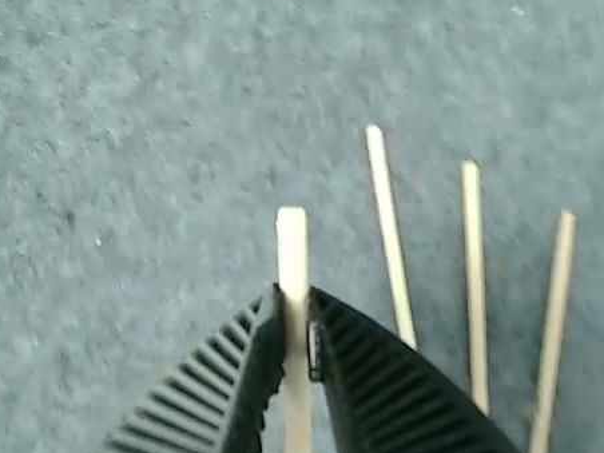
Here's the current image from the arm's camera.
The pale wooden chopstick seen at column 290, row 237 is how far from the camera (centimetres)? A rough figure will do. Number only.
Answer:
13
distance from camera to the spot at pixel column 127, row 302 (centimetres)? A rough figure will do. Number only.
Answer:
24
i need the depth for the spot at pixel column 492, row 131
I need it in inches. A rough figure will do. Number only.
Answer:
10
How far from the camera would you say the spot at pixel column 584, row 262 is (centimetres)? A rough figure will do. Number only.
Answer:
25
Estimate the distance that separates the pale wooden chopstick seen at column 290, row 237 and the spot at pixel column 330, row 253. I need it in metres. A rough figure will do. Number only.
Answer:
0.11
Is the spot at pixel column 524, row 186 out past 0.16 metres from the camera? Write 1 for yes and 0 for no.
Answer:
1
